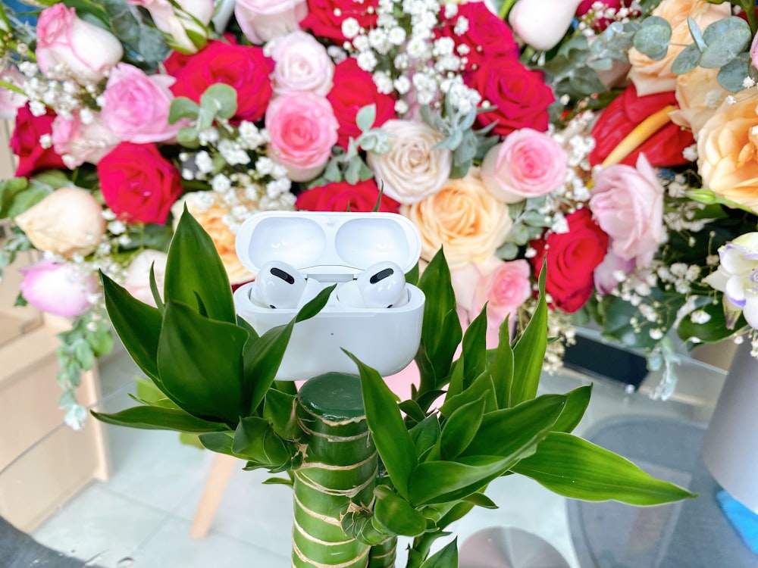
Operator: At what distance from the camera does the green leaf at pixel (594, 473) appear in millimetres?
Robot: 218 mm
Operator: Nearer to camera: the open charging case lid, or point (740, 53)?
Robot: The open charging case lid
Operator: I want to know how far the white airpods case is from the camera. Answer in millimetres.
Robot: 250 mm
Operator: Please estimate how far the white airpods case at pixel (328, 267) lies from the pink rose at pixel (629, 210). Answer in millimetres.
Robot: 222 mm
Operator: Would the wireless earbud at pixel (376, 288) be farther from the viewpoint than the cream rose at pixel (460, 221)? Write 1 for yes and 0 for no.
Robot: 0
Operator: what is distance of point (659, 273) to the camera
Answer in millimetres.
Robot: 437 mm
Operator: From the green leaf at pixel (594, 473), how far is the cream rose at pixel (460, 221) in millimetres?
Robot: 230 mm
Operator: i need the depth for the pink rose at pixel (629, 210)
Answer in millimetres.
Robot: 405 mm
